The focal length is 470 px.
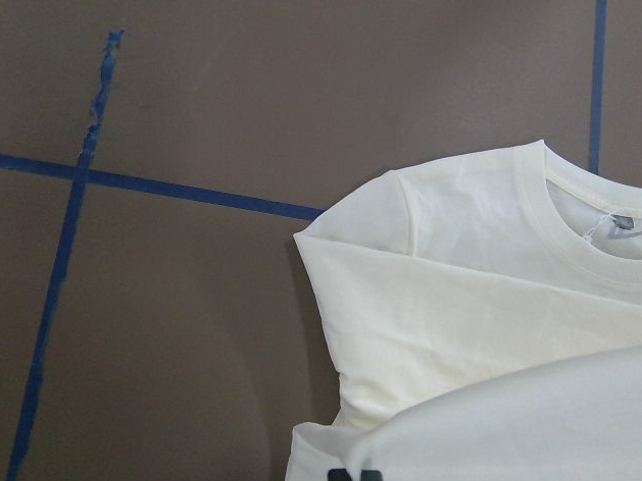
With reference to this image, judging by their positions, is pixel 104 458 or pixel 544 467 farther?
pixel 104 458

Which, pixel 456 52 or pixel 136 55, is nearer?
pixel 136 55

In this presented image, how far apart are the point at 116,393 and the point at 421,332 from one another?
220mm

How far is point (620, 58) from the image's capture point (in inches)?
16.52

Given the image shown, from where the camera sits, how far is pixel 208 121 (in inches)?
14.23

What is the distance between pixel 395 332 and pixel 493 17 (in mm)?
282

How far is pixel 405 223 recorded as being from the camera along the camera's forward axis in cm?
36.6

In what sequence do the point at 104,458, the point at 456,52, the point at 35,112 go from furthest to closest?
the point at 456,52 > the point at 35,112 > the point at 104,458

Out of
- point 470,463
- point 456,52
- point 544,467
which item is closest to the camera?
point 470,463

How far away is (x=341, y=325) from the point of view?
0.339 meters

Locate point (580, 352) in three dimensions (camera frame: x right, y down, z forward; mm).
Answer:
(204, 88, 373)

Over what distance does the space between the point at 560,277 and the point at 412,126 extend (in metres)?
0.170

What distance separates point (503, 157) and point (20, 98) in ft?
1.219

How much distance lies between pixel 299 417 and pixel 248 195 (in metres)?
0.167

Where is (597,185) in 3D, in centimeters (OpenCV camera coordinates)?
(23.2, -4.6, 39.7)

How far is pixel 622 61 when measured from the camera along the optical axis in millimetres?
420

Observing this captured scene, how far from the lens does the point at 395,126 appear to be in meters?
0.381

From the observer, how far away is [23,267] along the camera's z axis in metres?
0.329

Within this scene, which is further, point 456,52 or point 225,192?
point 456,52

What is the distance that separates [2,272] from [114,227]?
3.14 inches

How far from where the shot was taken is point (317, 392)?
0.344m

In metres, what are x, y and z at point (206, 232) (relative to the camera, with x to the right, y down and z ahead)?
(-0.084, -0.006, 0.349)

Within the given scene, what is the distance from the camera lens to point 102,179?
34.6 centimetres
